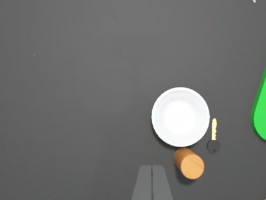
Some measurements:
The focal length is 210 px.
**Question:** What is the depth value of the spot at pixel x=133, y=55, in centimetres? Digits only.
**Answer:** 31.8

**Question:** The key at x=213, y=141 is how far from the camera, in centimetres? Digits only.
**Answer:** 31.2

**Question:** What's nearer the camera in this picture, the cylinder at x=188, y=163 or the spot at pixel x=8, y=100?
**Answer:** cylinder at x=188, y=163

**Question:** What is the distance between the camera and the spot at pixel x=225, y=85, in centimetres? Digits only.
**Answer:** 31.7

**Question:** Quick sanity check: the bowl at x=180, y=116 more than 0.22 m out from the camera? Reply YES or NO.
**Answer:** YES

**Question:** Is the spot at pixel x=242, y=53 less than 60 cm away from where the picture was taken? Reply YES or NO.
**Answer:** YES

